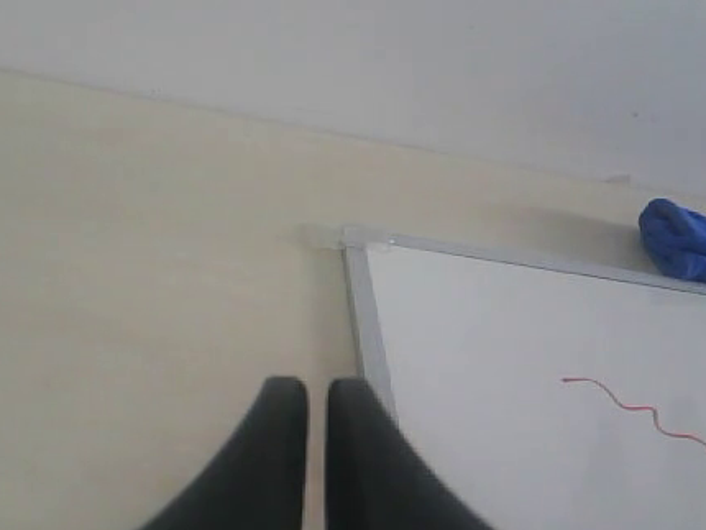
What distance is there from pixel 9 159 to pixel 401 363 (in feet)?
0.98

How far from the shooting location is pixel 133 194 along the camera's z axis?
53.1 centimetres

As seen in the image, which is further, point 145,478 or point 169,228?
point 169,228

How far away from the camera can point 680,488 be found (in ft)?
1.33

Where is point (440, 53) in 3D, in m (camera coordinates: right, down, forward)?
(0.072, -0.175, 0.666)

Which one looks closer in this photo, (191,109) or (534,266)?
(534,266)

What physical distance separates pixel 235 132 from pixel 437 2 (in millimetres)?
190

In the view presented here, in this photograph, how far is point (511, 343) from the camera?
0.48 metres

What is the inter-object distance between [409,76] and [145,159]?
23.7 cm

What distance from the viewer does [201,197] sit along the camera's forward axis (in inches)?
21.53

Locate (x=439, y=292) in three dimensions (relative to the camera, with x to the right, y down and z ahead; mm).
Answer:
(54, 17, 504)

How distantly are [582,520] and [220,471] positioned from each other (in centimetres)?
32.1

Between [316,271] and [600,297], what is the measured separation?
0.628ft

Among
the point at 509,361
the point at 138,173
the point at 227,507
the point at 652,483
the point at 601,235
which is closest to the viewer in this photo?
the point at 227,507

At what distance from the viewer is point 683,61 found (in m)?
0.68

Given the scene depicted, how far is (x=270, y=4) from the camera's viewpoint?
628 millimetres

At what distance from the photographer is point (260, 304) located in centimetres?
46.1

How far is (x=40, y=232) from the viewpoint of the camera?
47.2 cm

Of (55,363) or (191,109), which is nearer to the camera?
(55,363)

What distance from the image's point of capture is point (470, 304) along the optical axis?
1.645ft

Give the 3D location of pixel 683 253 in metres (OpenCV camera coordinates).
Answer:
(0.239, -0.009, 0.596)

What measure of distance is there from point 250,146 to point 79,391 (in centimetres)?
29.8

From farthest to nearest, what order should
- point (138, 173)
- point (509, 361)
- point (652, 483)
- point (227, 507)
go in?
1. point (138, 173)
2. point (509, 361)
3. point (652, 483)
4. point (227, 507)
